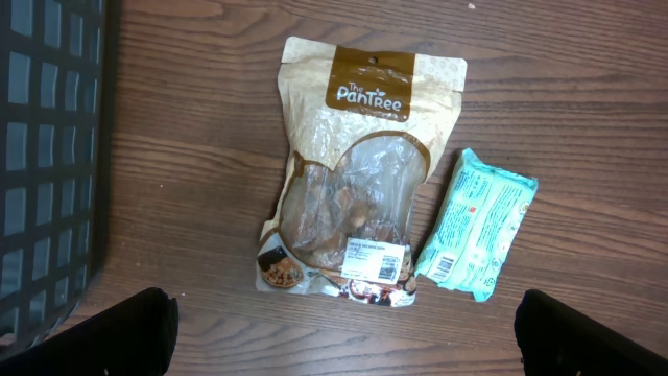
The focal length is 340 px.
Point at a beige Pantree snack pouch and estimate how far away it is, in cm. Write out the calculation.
Pixel: (372, 102)
Endpoints: (342, 296), (374, 52)
Size in the image = √((374 − 342)² + (296 − 52)²) = 246 px
Real size ≈ 21.6 cm
Distance = focal length × real size ÷ size in the image = 340 × 21.6 ÷ 246 = 29.9 cm
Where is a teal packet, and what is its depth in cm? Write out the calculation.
Pixel: (491, 193)
Endpoints: (448, 289), (500, 168)
Size in the image = √((500 − 448)² + (289 − 168)²) = 132 px
Real size ≈ 11.8 cm
Distance = focal length × real size ÷ size in the image = 340 × 11.8 ÷ 132 = 30.4 cm
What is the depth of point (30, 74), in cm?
18.5
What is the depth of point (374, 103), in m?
0.280
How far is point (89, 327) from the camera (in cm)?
7.0
